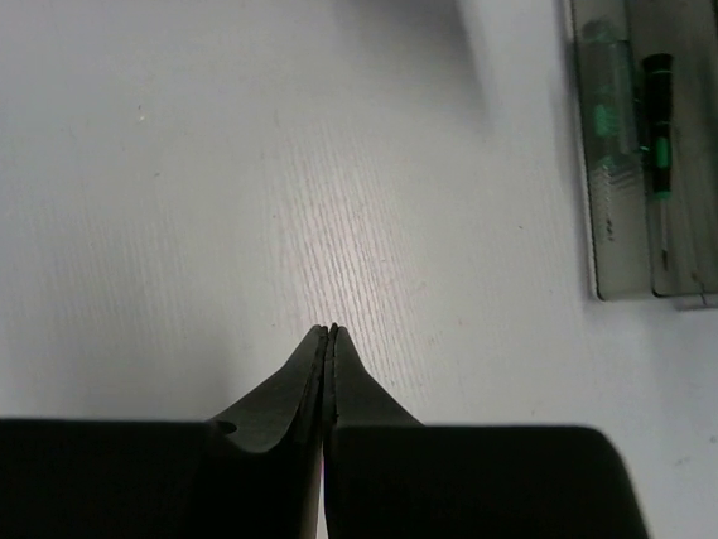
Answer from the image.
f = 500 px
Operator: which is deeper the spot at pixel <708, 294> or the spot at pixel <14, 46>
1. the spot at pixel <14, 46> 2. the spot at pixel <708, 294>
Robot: 2
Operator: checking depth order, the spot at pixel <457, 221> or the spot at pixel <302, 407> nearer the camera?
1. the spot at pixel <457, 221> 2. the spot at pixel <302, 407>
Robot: 2
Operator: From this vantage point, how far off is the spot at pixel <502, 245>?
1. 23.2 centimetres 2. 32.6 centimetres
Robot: 2
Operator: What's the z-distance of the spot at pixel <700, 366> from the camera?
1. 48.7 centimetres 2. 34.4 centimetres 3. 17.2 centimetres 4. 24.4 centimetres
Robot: 2
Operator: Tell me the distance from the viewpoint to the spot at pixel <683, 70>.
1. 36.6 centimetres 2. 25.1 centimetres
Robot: 1
